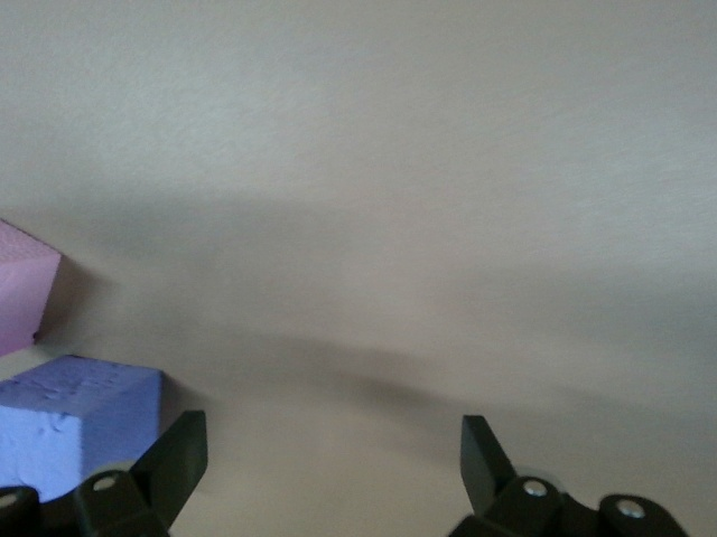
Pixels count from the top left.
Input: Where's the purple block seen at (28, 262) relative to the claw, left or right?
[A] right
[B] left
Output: [B]
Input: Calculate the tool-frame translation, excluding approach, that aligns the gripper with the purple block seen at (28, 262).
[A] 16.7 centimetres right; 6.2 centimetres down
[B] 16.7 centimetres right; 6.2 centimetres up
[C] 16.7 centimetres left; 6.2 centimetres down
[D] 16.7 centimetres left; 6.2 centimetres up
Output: [D]
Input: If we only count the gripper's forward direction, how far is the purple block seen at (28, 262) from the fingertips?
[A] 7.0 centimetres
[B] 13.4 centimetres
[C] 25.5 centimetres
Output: [A]
